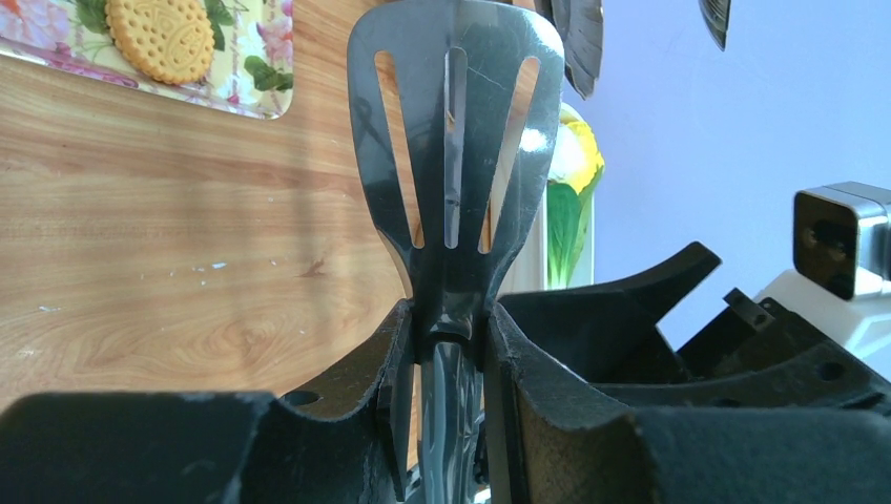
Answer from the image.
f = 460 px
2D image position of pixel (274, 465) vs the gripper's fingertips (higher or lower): lower
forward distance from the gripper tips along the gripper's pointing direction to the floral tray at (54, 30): 0.108 meters
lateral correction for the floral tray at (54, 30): left
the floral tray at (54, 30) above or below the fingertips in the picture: above
